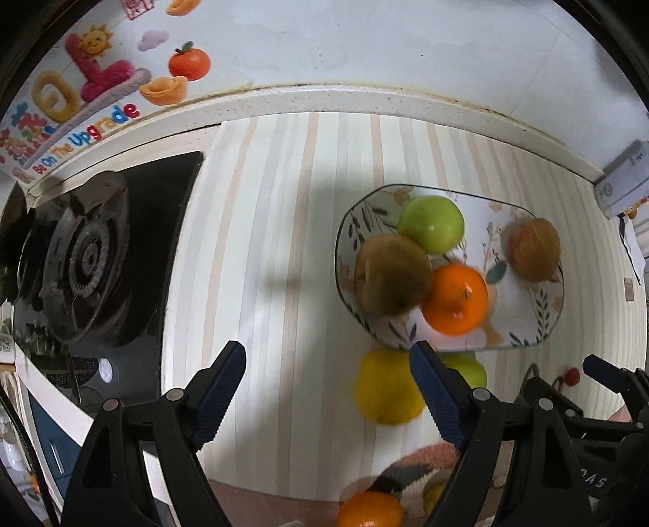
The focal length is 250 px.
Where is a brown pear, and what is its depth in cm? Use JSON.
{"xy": [392, 275], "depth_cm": 16.4}
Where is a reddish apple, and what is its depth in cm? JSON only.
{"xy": [535, 248], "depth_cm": 17.6}
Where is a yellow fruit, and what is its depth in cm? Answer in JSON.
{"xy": [385, 386], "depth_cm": 16.1}
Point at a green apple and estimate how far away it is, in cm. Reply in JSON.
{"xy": [430, 224], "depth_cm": 18.8}
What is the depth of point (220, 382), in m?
0.082
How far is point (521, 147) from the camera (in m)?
0.277
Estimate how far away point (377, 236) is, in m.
0.182
